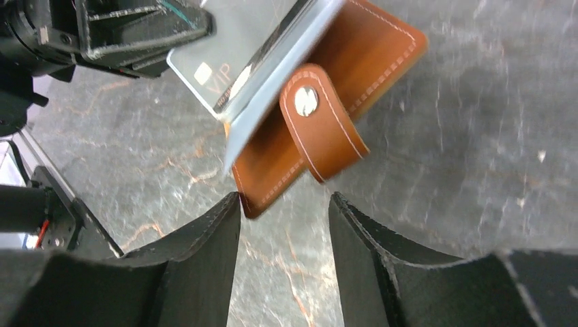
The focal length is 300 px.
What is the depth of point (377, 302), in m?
0.07
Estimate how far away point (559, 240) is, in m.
0.13
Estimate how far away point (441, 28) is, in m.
0.18
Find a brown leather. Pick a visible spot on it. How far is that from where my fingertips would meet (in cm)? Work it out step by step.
Where the fingertips would meet: pixel (284, 197), depth ~ 15.0 cm
Brown leather: pixel (326, 136), depth ~ 10.0 cm
Forward = object depth - fingertip depth = 10.0 - 15.0 = -5.0 cm
Right of the fingertips ~ 1.5 cm
Down from the fingertips ~ -2.6 cm
Total distance = sqrt(forward**2 + right**2 + down**2) = sqrt((-5.0)**2 + 1.5**2 + (-2.6)**2) = 5.8 cm
